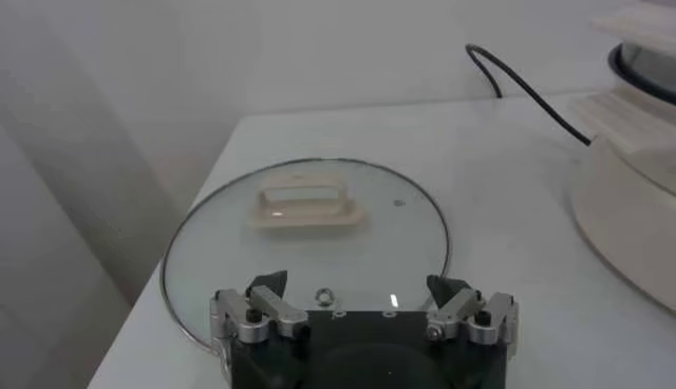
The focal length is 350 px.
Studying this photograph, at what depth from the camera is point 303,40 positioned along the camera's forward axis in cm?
54.5

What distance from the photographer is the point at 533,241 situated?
12.72 inches

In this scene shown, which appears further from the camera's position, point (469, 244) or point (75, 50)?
point (75, 50)

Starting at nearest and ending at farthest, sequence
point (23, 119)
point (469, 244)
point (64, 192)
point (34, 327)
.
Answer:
1. point (469, 244)
2. point (34, 327)
3. point (23, 119)
4. point (64, 192)

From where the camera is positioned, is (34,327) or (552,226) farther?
(34,327)

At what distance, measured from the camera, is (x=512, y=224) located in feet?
1.127

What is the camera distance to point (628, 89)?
0.796ft

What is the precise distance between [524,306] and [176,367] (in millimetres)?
268

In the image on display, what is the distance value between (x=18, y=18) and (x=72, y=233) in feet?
1.108

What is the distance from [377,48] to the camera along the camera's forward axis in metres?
0.549

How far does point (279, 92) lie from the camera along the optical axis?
59.4 centimetres

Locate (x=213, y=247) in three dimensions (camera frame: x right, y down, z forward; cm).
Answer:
(-12.4, 4.7, 34.6)

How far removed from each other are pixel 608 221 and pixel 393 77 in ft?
1.277

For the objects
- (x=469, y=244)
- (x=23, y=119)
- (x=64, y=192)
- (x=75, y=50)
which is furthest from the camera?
(x=64, y=192)

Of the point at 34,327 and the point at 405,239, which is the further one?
the point at 34,327

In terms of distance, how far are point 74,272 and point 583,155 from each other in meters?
0.769

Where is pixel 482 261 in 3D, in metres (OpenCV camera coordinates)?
(0.129, 0.055, 0.311)

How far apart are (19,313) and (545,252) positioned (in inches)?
25.60

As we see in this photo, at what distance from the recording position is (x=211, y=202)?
41.3 cm

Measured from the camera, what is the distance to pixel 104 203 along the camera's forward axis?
0.736 meters

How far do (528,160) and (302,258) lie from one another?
31.0cm

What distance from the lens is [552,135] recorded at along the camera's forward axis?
1.556 ft

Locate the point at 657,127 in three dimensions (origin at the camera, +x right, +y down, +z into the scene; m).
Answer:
(0.200, -0.046, 0.216)
